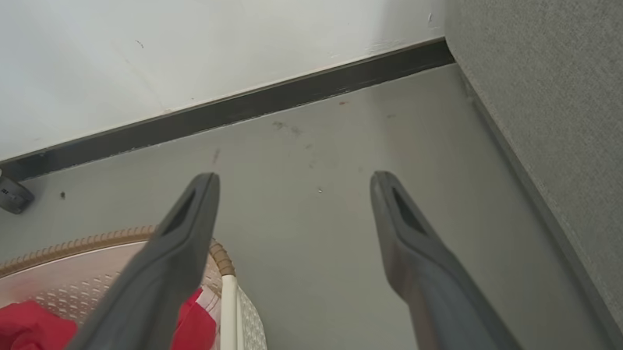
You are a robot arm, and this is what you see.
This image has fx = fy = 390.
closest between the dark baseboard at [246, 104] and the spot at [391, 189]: the spot at [391, 189]
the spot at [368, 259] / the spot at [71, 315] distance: 13 in
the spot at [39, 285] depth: 14 in
